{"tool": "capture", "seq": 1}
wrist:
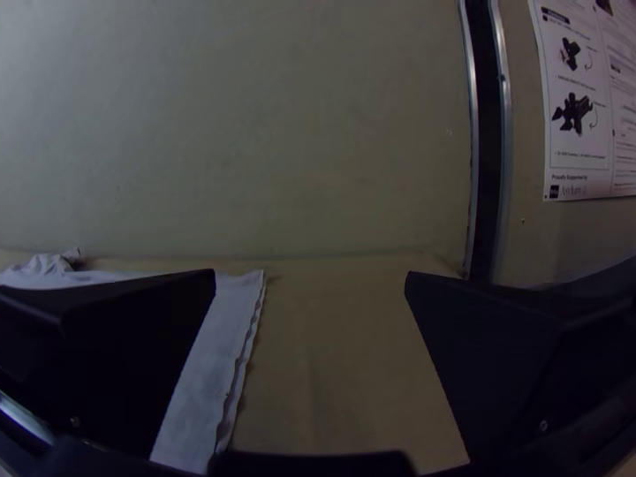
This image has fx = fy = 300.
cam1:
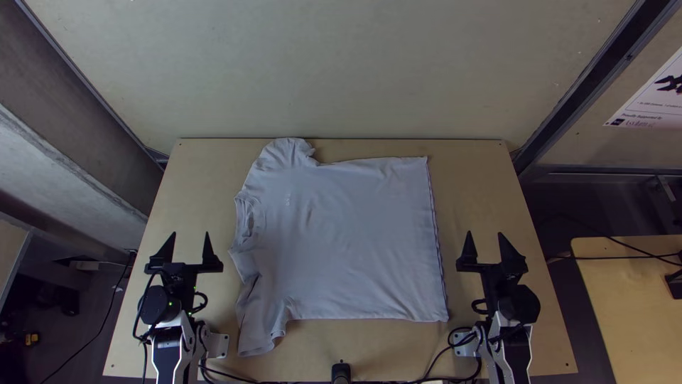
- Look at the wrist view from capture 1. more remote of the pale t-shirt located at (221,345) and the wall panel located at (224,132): the wall panel
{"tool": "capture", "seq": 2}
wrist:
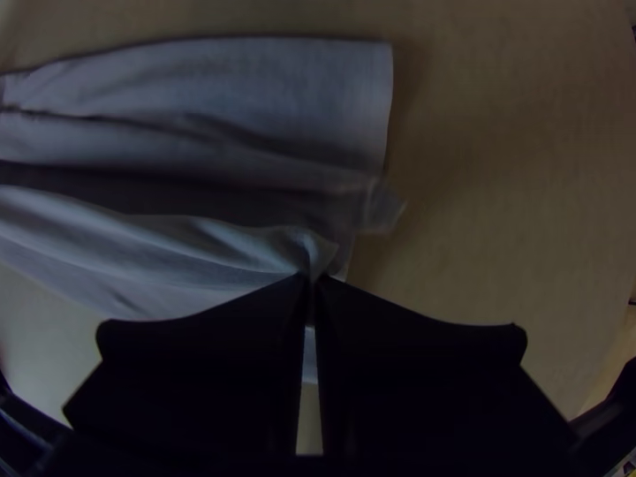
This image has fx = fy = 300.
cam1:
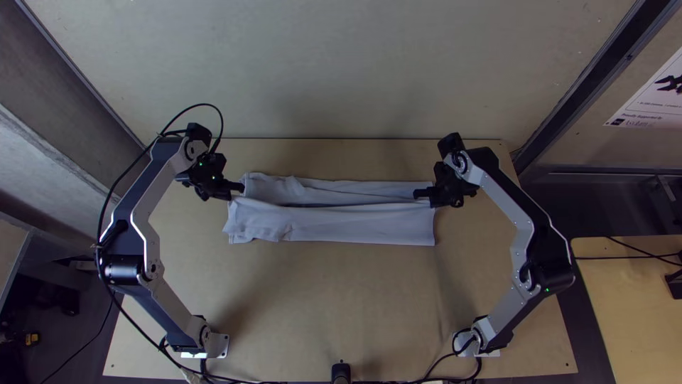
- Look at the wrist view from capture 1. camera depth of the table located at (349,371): 27.6 centimetres
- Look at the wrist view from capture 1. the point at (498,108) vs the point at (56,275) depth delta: 10.8 centimetres
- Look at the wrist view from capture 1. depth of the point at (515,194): 57.6 centimetres
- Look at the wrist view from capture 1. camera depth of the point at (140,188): 53.5 centimetres
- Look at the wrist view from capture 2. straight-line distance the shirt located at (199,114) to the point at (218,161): 3.0 centimetres
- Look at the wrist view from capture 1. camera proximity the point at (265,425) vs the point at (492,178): the point at (265,425)
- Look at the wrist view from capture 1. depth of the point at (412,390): 24.3 centimetres
